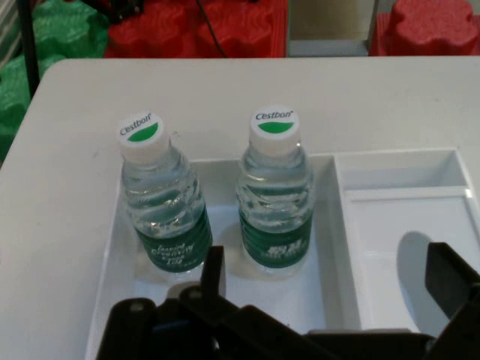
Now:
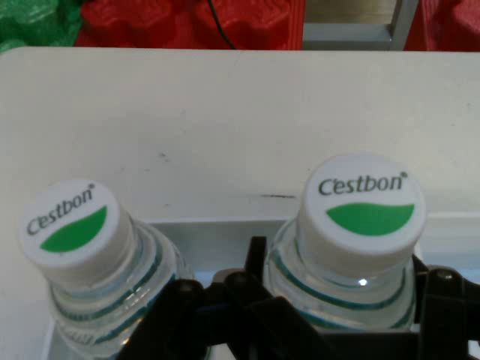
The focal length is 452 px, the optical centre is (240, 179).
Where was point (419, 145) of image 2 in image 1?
[358, 122]
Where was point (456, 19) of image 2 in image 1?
[398, 32]
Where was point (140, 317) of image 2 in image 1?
[171, 189]
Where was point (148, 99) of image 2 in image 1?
[164, 95]
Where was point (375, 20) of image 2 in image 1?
[356, 36]
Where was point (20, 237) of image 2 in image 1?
[117, 136]
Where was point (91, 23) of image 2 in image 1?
[116, 41]
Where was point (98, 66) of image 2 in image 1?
[126, 72]
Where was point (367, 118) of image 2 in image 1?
[322, 105]
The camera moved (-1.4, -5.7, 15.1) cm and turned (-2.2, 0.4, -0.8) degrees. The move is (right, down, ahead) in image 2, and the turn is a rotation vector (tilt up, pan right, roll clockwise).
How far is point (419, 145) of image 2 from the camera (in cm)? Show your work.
Match in image 1: (358, 122)
Lens distortion: small
Corrected for the turn = (358, 122) rotated by (2.2, -0.4, 0.8) degrees = (356, 106)
Shift in x = 356 - 419 = -63 px
Pixels from centre = 356 - 240 = 116 px
Depth = (focal length · move right - pixels from centre · move ahead) / shift = (452 · (-1.4) - 116 · 15.1) / (-63) = (-632.8 - 1751.6) / (-63) = -2384.4 / (-63) = 37.8 cm
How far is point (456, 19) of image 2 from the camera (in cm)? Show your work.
Match in image 1: (398, 32)
Lens distortion: small
Corrected for the turn = (398, 32) rotated by (2.2, -0.4, 0.8) degrees = (399, 15)
Shift in x = 399 - 456 = -57 px
Pixels from centre = 399 - 240 = 159 px
Depth = (focal length · move right - pixels from centre · move ahead) / shift = (452 · (-1.4) - 159 · 15.1) / (-57) = (-632.8 - 2400.9) / (-57) = -3033.7 / (-57) = 53.2 cm
